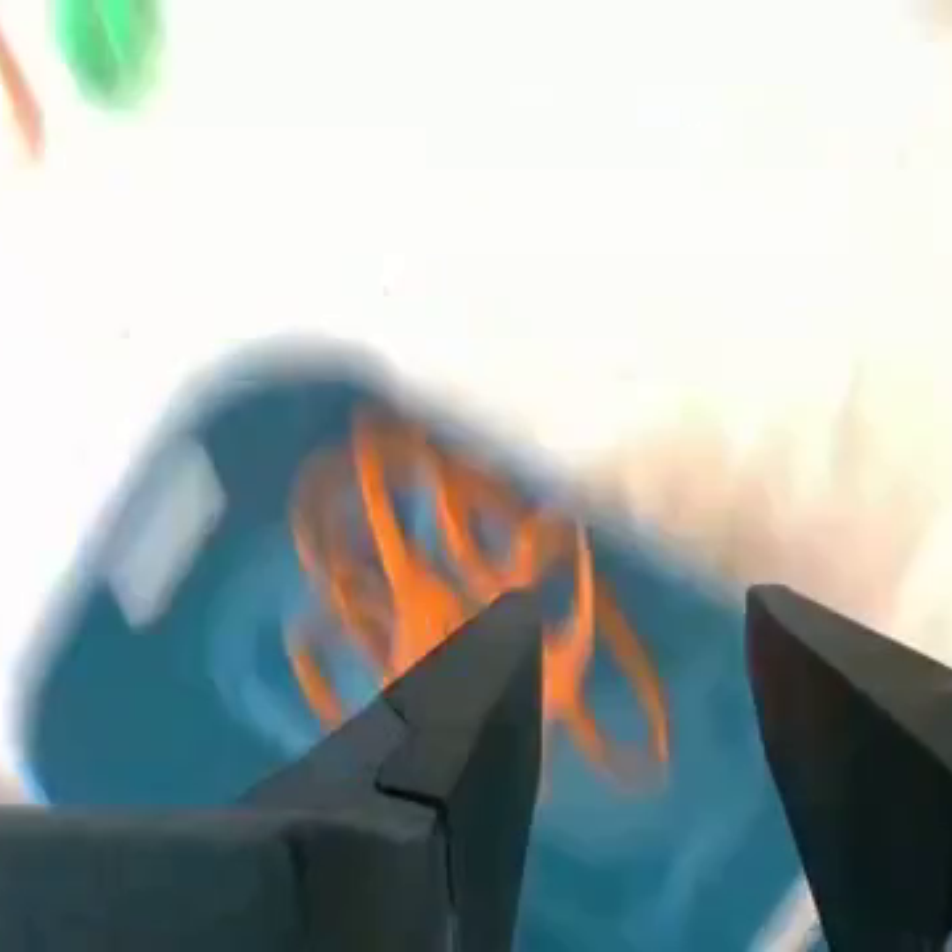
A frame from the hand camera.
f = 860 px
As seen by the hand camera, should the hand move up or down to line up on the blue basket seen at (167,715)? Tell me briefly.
Down, as the camera sees it.
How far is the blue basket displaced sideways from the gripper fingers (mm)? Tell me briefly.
My estimate is 108 millimetres left.
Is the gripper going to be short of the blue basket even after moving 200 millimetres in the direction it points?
No
